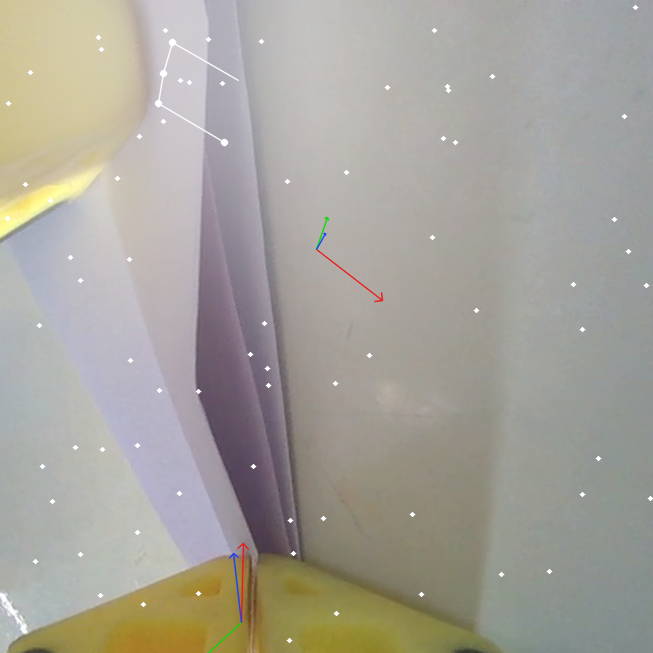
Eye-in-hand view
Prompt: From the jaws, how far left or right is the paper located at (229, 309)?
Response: Estimate: 0.4 cm to the left.

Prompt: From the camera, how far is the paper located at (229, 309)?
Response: About 8.5 cm from the camera.

